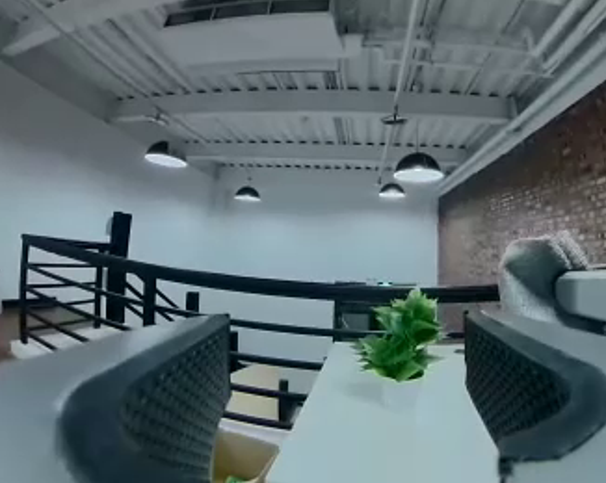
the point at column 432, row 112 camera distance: 282.2 centimeters
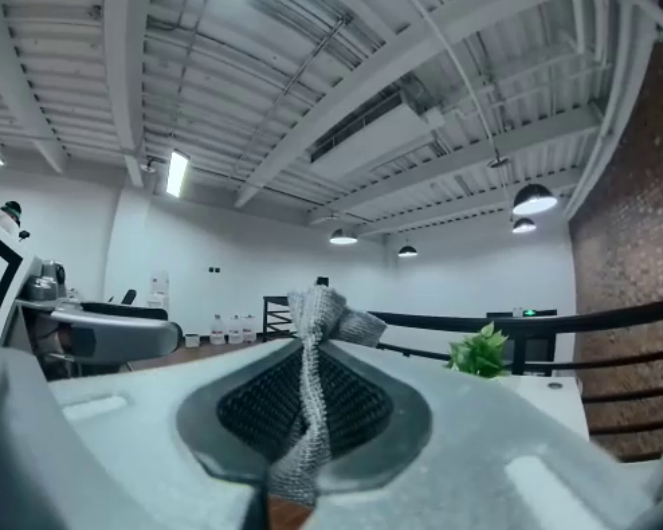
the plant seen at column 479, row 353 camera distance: 46.0 centimeters
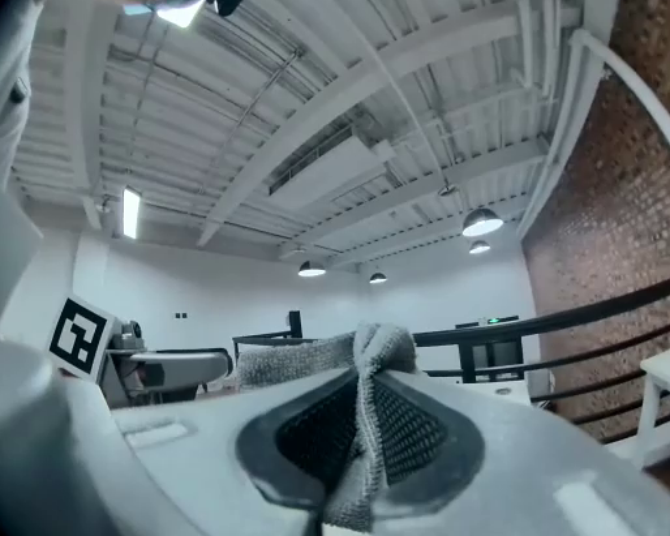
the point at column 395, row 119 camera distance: 174.8 centimeters
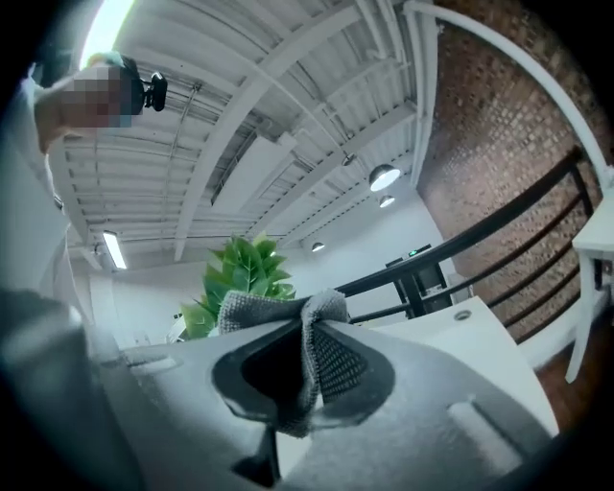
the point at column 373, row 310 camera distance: 530.1 centimeters
